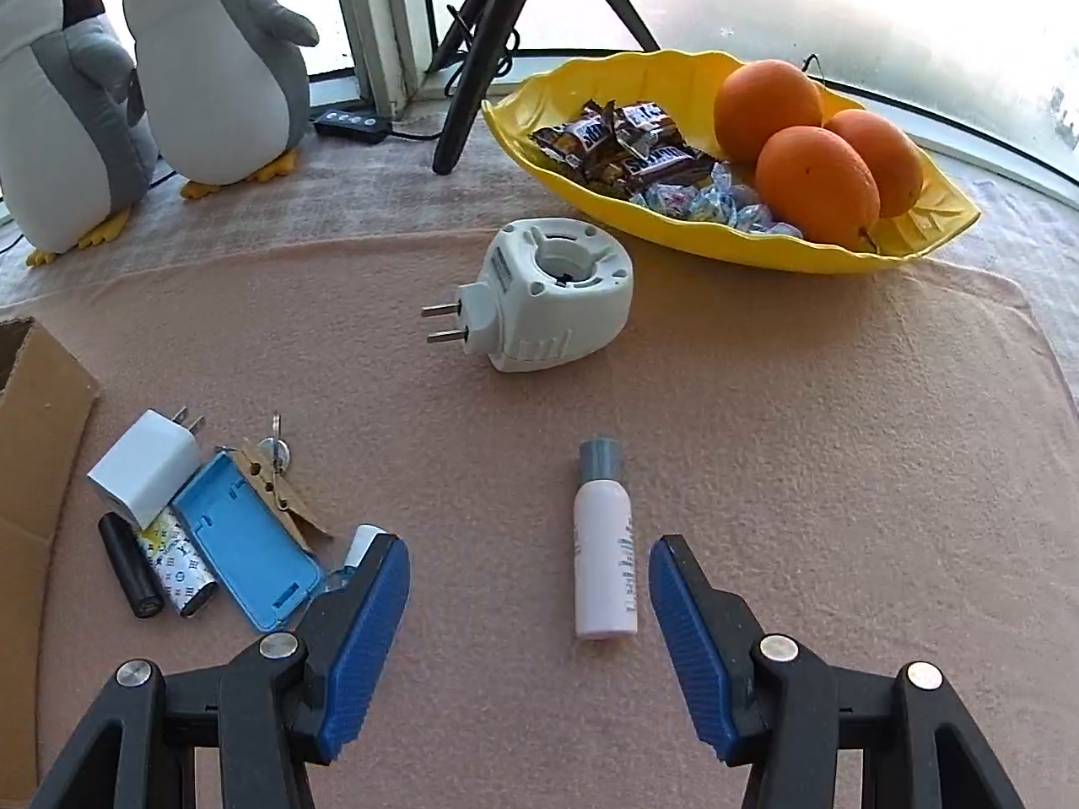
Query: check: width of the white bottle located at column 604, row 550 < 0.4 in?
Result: No.
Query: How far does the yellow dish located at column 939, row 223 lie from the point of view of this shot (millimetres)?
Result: The depth is 233 mm.
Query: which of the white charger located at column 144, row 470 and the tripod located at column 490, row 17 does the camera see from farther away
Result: My answer is the tripod.
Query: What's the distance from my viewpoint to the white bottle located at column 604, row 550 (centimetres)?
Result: That's 16.6 cm.
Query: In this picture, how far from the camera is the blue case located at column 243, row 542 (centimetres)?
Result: Maybe 18.3 cm.
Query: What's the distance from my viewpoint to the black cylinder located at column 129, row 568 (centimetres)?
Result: Around 16.6 cm.
